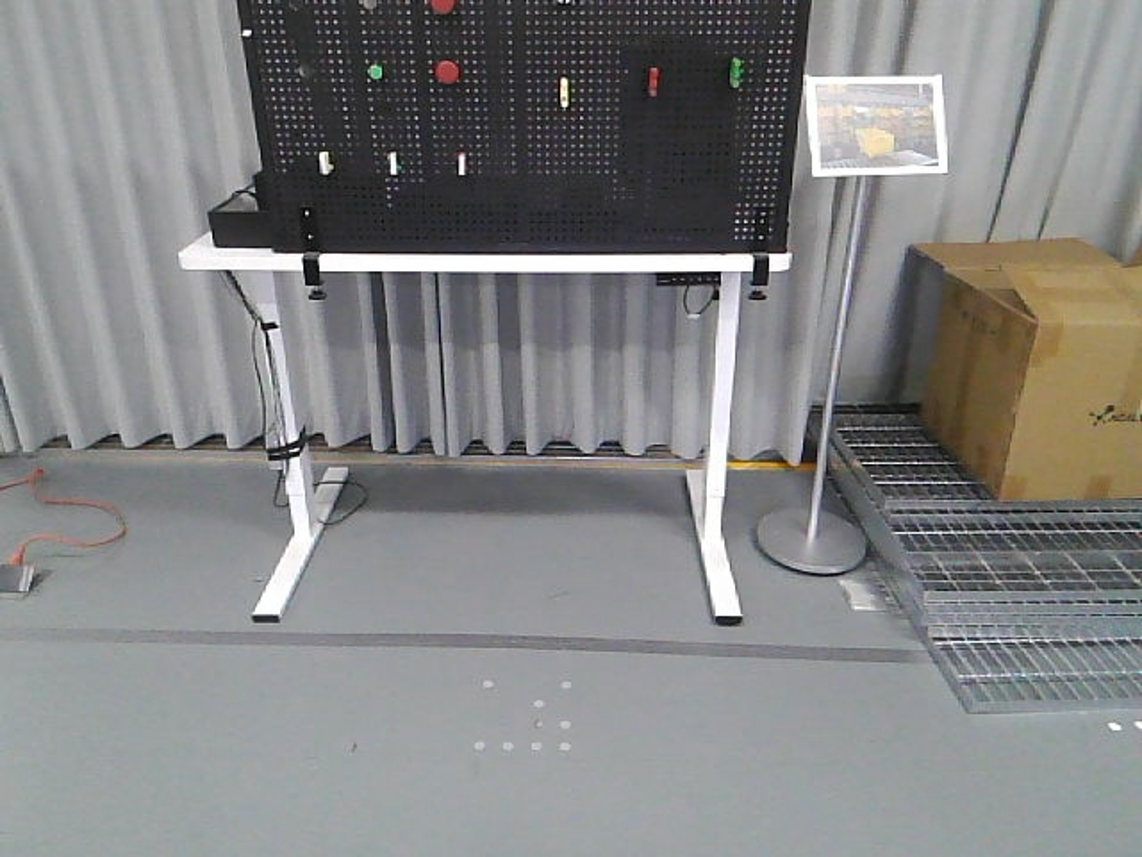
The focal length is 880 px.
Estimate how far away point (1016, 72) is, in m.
2.21
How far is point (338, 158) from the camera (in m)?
1.62
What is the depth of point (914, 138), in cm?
184.8
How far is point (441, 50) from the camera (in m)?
1.55
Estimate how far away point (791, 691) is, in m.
1.82
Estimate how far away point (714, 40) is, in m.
1.54
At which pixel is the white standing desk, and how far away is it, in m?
(304, 491), 2.229 m
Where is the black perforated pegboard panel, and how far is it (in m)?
(407, 125), 1.577 m
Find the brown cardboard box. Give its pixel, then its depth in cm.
(1026, 354), 193.4 cm
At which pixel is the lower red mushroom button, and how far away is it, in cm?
(446, 72), 154.3 cm
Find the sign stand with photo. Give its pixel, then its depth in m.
(859, 127), 1.839 m
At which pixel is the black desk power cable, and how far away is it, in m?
(288, 441), 2.150 m
